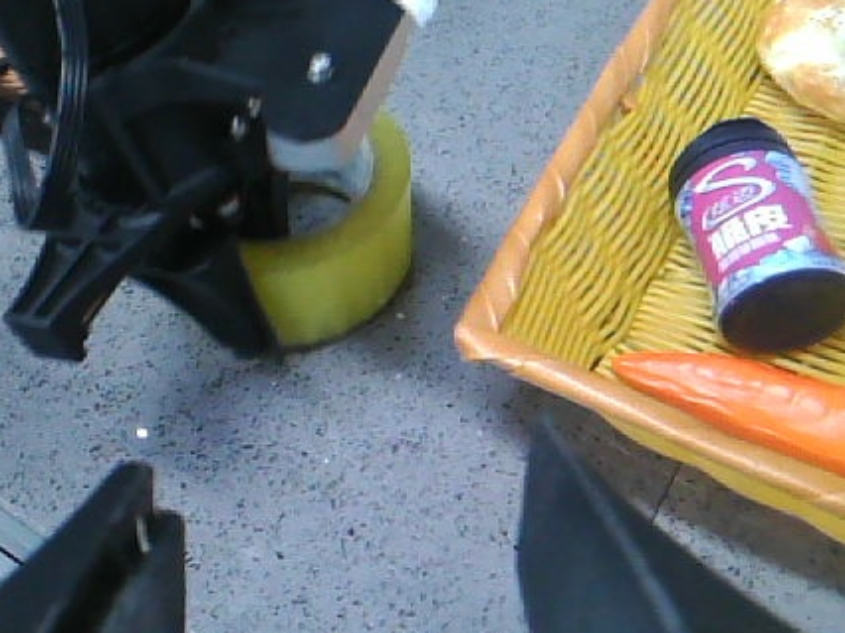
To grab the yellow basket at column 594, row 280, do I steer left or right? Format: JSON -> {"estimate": "right"}
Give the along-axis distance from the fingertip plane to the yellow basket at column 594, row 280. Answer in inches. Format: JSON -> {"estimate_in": 9.4}
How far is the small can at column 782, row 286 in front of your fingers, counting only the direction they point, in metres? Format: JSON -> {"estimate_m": 0.212}
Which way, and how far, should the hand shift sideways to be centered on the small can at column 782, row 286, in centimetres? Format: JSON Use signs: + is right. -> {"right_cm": 15.0}
